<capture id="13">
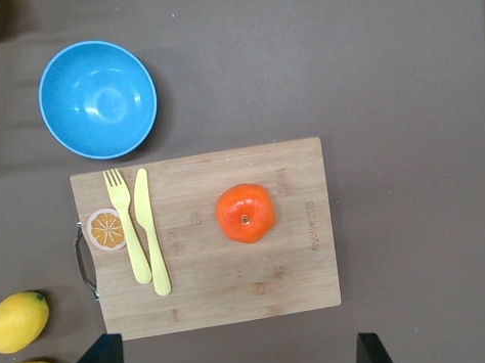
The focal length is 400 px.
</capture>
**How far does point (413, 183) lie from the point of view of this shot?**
Roughly 534 millimetres from the viewpoint.

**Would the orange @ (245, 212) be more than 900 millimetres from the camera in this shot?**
No.

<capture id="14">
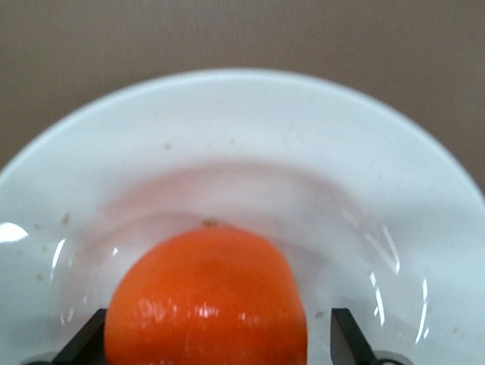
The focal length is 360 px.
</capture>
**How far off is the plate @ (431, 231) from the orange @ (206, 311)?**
About 98 millimetres apart.

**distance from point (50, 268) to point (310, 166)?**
Estimated: 114 millimetres.

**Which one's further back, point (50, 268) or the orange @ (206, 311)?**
Point (50, 268), by depth.

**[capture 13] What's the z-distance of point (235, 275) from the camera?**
That's 539 millimetres.

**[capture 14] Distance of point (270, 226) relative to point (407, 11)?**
I'd say 105 millimetres.

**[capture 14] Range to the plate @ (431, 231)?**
Close to 147 millimetres.

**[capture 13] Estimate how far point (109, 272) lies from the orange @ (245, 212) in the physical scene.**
213 millimetres

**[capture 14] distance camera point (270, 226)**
About 156 millimetres from the camera.

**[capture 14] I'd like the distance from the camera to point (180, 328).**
111 millimetres or so.

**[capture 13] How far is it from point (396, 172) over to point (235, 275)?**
About 261 millimetres, straight-line.

